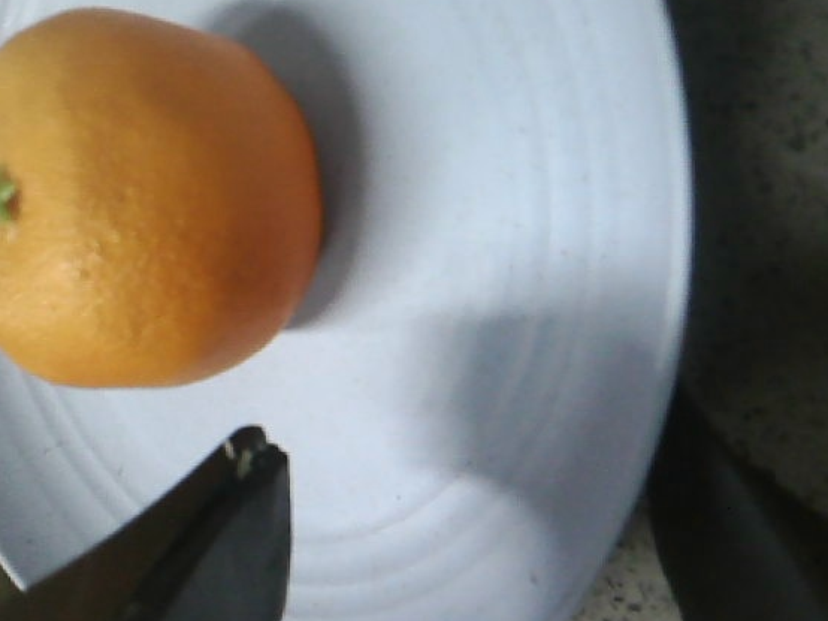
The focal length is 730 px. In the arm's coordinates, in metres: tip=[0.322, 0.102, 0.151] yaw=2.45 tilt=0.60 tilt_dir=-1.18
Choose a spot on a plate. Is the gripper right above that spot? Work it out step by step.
Plate: pixel (464, 388)
Spot straight below the gripper: (532, 435)
Error right in the picture: about -0.019 m
Error up in the picture: about 0.005 m
Picture right, in the arm's axes = (cos(yaw), sin(yaw)) = (cos(2.45), sin(2.45)) = (-0.770, 0.638)
Picture up, in the arm's axes = (-sin(yaw), cos(yaw)) = (-0.638, -0.770)
Move = error right * picture right + error up * picture up = -0.019 * (-0.770, 0.638) + 0.005 * (-0.638, -0.770) = (0.011, -0.016) m
New position = tip + move = (0.322, 0.102) + (0.011, -0.016) = (0.333, 0.086) m
Length of the move = sqrt(0.011^2 + (-0.016)^2) = 0.019 m
Lined up (within 0.02 m)? 0.019 < 0.02, so yes
